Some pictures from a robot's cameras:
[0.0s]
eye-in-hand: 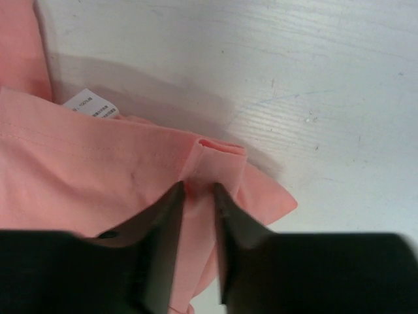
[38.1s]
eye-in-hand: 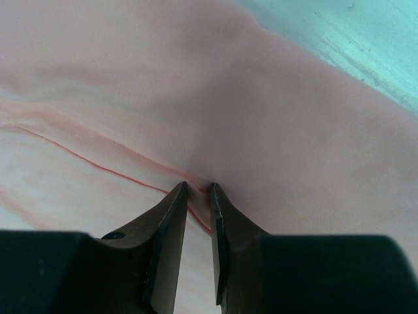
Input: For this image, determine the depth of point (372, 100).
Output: 10.6 cm.
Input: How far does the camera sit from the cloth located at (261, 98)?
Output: 11.4 cm.
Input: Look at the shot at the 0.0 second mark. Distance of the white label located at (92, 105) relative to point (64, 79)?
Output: 3.2 cm.
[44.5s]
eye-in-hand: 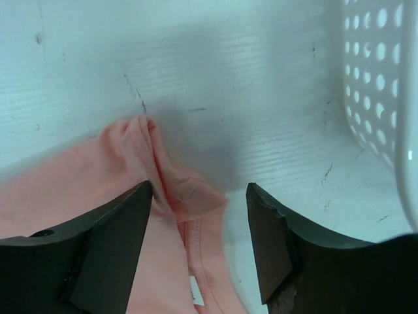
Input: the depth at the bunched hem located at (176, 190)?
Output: 16.6 cm.
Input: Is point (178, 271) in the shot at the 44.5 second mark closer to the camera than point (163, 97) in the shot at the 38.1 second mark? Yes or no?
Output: No.
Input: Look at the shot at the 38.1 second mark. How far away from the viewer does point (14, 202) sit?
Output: 19.5 cm.
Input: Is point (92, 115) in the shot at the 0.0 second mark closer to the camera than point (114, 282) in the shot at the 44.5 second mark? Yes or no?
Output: No.
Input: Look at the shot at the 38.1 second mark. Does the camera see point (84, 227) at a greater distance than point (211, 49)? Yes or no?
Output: Yes.
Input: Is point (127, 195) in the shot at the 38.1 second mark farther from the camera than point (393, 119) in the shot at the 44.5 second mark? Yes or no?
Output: Yes.
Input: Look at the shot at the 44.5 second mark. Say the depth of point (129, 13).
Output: 13.8 cm.
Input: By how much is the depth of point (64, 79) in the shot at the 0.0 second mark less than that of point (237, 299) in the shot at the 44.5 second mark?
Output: 3.8 cm.
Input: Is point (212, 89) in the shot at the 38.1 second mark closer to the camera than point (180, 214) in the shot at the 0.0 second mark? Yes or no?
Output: Yes.
